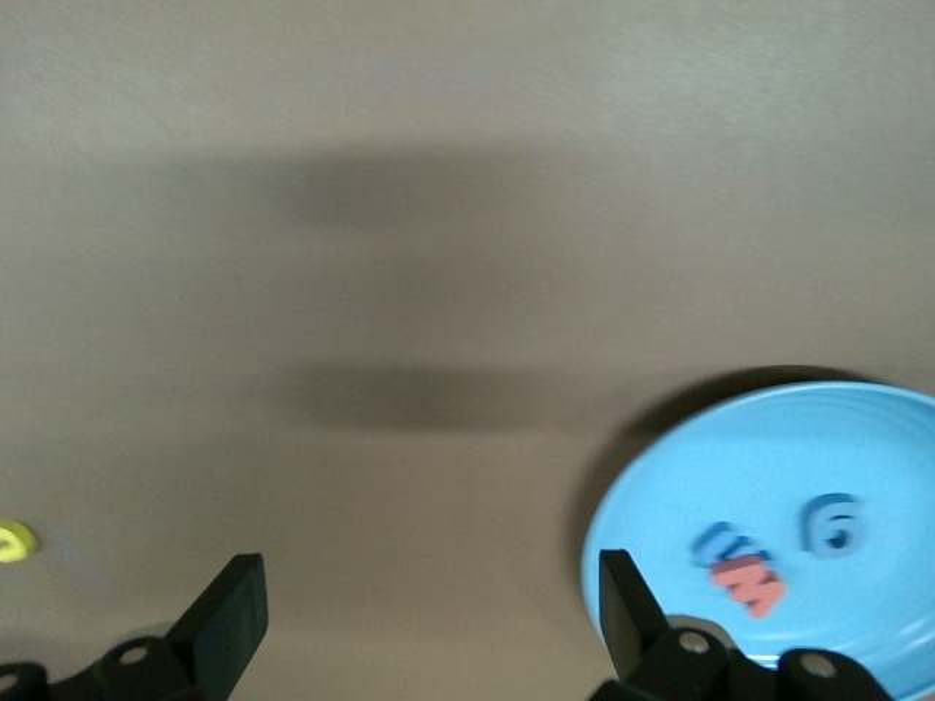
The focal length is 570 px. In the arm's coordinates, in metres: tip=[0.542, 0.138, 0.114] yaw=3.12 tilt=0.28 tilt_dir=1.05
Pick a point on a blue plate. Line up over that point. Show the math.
Blue plate: pixel (775, 519)
Going straight down, the gripper lands at: (479, 390)
Offset right in the picture: about 0.146 m
Offset up in the picture: about -0.063 m
Picture right, in the arm's axes = (cos(yaw), sin(yaw)) = (cos(3.12), sin(3.12)) = (-1.000, 0.022)
Picture up, in the arm's axes = (-sin(yaw), cos(yaw)) = (-0.022, -1.000)
Move = offset right * picture right + offset up * picture up = 0.146 * (-1.000, 0.022) + (-0.063) * (-0.022, -1.000) = (-0.145, 0.066) m
Target = tip + move = (0.542, 0.138) + (-0.145, 0.066) = (0.397, 0.204) m
Distance to move = sqrt((-0.145)^2 + 0.066^2) = 0.159 m
Lined up already (within 0.02 m)? 0.159 >= 0.02, so no
